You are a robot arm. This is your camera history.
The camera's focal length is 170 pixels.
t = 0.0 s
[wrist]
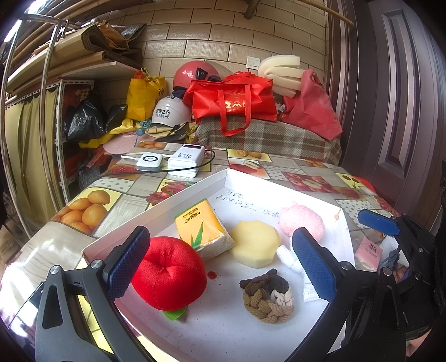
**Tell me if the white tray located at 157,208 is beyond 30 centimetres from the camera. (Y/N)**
N.

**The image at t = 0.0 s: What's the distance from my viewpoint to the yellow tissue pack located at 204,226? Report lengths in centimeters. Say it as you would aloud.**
Nineteen centimetres.

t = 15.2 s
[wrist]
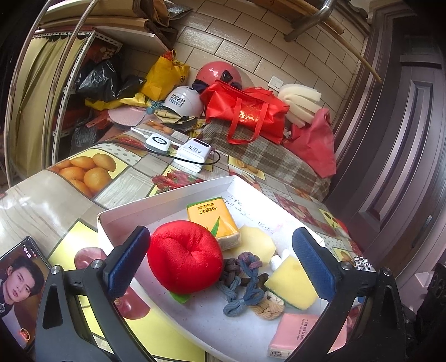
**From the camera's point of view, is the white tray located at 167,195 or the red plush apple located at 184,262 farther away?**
The white tray.

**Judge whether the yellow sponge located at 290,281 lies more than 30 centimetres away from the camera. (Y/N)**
N.

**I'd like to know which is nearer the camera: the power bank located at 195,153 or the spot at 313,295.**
The spot at 313,295.

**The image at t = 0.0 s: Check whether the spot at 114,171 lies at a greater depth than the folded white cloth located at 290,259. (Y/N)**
Y.

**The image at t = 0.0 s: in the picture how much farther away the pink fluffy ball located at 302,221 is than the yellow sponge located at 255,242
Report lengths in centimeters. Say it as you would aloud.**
Three centimetres.

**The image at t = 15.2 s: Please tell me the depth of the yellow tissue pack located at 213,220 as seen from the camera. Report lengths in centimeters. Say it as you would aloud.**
Twenty centimetres.

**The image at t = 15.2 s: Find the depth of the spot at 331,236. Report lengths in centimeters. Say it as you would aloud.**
Forty-five centimetres.

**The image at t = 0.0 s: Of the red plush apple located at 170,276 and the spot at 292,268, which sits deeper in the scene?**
The spot at 292,268.

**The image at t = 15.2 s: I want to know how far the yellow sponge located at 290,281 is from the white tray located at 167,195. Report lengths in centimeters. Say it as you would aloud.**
Eighteen centimetres.

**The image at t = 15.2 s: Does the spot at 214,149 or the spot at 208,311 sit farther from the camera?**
The spot at 214,149.

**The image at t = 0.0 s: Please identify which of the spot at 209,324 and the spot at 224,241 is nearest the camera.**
The spot at 209,324.

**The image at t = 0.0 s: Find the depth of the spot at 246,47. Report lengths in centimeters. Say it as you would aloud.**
Eighty-two centimetres.

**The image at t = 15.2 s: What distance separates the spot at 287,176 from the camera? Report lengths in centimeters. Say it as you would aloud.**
Eighty-one centimetres.

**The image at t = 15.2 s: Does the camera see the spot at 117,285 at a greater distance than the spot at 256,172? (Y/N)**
N.

